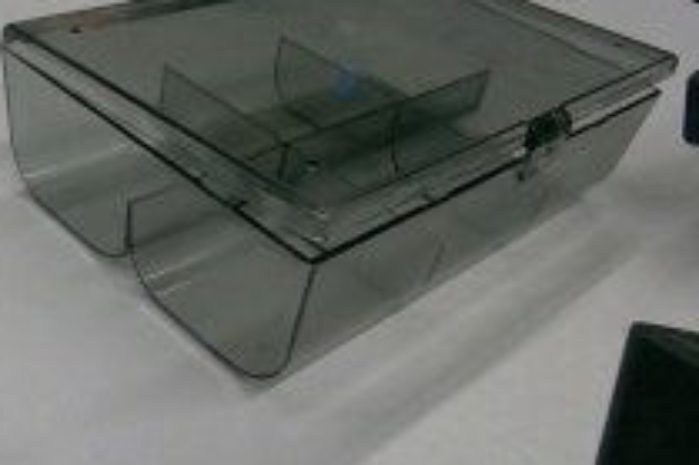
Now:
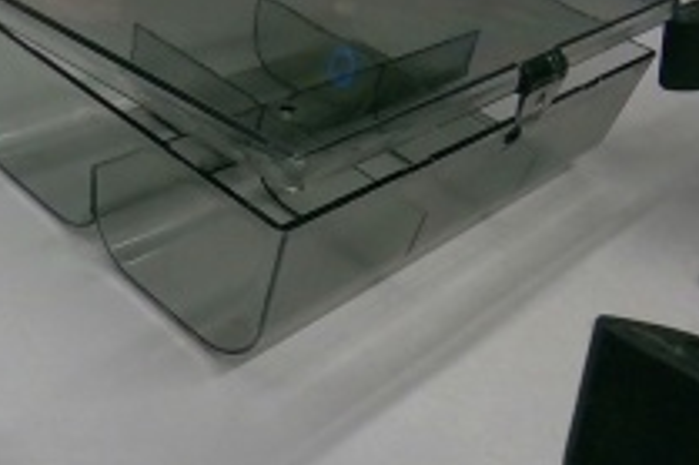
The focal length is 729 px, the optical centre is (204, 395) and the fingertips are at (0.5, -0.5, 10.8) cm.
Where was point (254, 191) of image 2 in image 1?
[281, 225]
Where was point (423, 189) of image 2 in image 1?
[440, 223]
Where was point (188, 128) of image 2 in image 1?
[214, 170]
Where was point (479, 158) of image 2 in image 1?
[494, 194]
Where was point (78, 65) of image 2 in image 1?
[109, 108]
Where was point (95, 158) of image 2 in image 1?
[129, 194]
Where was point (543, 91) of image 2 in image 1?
[550, 146]
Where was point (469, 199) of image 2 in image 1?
[484, 231]
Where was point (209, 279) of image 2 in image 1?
[239, 308]
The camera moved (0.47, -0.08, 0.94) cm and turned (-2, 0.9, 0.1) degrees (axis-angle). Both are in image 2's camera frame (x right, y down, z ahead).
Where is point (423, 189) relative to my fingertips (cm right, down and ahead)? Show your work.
In image 1: (440, 223)
Lens distortion: small
With the camera's turn undone = (440, 223) rotated by (2, -0.9, -0.1) degrees = (429, 196)
Shift in y = 196 − 189 = 7 px, too small to triangulate
Depth by eye ≈ 17.6 cm
Right of the camera = (x − centre x) × depth ÷ focal length = (423 − 204) × 17.6 ÷ 729 = 5.3 cm
Down from the camera = (y − centre y) × depth ÷ focal length = (189 − 395) × 17.6 ÷ 729 = -5.0 cm
From the fingertips = (right, down, depth) − fingertips = (5.3, -5.0, 17.6) − (0.5, -0.5, 10.8) = (4.8, -4.5, 6.8) cm
Would the fingertips close on that exact spot? no
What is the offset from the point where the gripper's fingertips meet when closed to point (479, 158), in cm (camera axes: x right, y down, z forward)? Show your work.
In image 1: (494, 194)
Lens distortion: small
With the camera's turn undone = (494, 194) rotated by (2, -0.9, -0.1) degrees = (483, 167)
Shift in y = 167 − 158 = 9 px, too small to triangulate
Depth by eye ≈ 18.9 cm
Right of the camera = (x − centre x) × depth ÷ focal length = (479 − 204) × 18.9 ÷ 729 = 7.1 cm
Down from the camera = (y − centre y) × depth ÷ focal length = (158 − 395) × 18.9 ÷ 729 = -6.1 cm
From the fingertips = (right, down, depth) − fingertips = (7.1, -6.1, 18.9) − (0.5, -0.5, 10.8) = (6.6, -5.6, 8.1) cm
Would the fingertips close on that exact spot? no
